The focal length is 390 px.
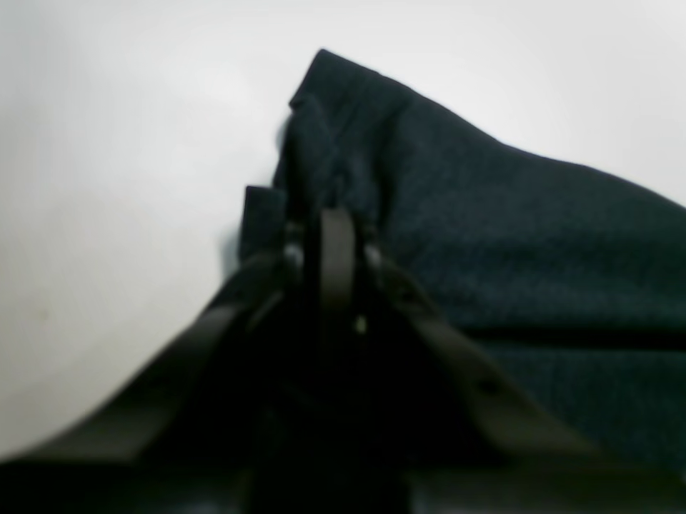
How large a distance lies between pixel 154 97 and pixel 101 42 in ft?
0.106

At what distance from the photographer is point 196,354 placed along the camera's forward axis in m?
0.068

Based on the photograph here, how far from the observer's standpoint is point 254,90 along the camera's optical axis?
0.570ft

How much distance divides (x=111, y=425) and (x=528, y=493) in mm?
53

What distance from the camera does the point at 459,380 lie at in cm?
6.7

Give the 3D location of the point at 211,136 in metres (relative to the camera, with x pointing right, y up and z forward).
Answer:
(-0.058, 0.053, 0.167)

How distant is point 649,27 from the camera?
0.197m

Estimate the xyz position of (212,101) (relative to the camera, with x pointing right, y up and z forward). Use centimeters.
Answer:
(-5.8, 6.9, 17.0)

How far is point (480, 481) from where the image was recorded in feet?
0.138

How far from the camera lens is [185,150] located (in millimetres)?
165

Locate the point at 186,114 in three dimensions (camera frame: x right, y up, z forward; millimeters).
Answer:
(-69, 63, 167)

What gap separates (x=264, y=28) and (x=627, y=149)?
0.180m

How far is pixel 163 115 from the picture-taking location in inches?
6.52

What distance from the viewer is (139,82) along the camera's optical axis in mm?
165

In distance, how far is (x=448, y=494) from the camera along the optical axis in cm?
4.2

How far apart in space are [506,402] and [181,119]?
0.165 m
